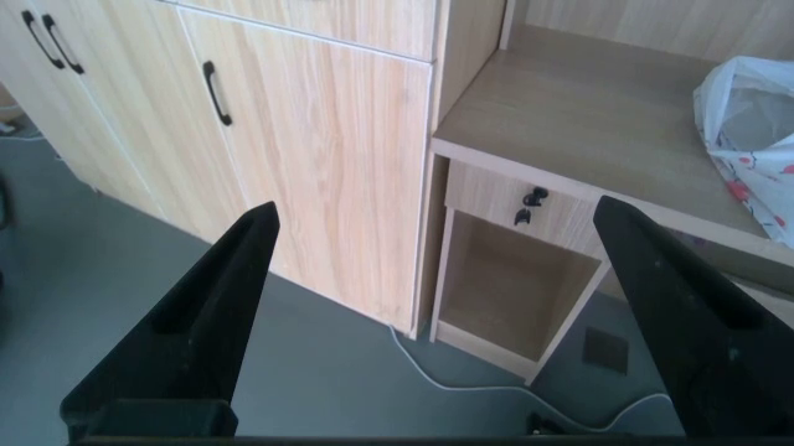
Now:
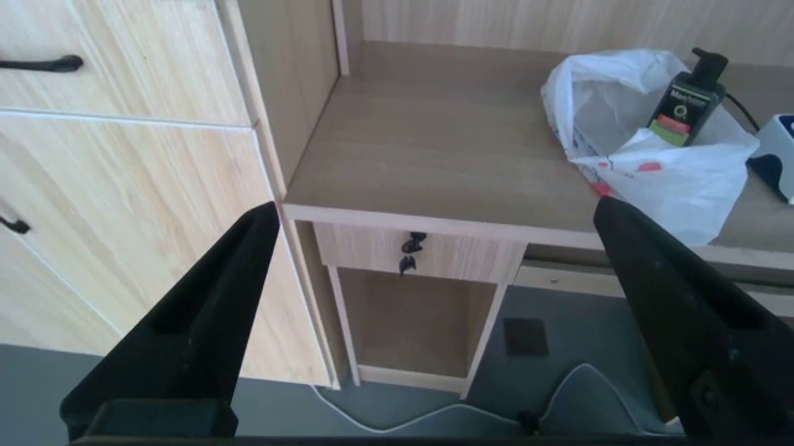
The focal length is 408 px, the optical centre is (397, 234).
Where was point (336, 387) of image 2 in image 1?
[413, 336]
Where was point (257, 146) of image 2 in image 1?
[429, 81]
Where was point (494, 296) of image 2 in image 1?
[592, 278]
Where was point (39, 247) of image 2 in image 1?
[231, 140]
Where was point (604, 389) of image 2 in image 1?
[681, 425]
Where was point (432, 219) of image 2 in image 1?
[560, 177]
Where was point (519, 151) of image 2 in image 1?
[656, 141]
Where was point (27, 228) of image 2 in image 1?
[230, 122]
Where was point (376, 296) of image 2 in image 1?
[469, 267]
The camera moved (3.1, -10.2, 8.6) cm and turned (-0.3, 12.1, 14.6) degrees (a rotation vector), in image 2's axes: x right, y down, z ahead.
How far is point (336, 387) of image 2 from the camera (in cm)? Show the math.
In image 1: (413, 336)
Lens distortion: small
Without the rotation = (413, 336) rotated by (0.3, -12.1, -14.6) degrees = (352, 338)
Parallax in y = 338 − 387 = -49 px
Pixels from centre = 338 − 234 = 104 px
Depth = (focal length × move down − pixels from centre × move ahead) / parallax = (408 × (-10.2) − 104 × 8.6) / (-49) = (-4161.6 − 894.4) / (-49) = -5056 / (-49) = 103.2 cm
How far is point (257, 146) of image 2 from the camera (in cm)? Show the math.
In image 1: (429, 81)
Lens distortion: small
Without the rotation = (429, 81) rotated by (0.3, -12.1, -14.6) degrees = (303, 84)
Parallax in y = 84 − 146 = -62 px
Pixels from centre = 84 − 234 = -150 px
Depth = (focal length × move down − pixels from centre × move ahead) / parallax = (408 × (-10.2) − (-150) × 8.6) / (-62) = (-4161.6 − (-1290)) / (-62) = -2871.6 / (-62) = 46.3 cm
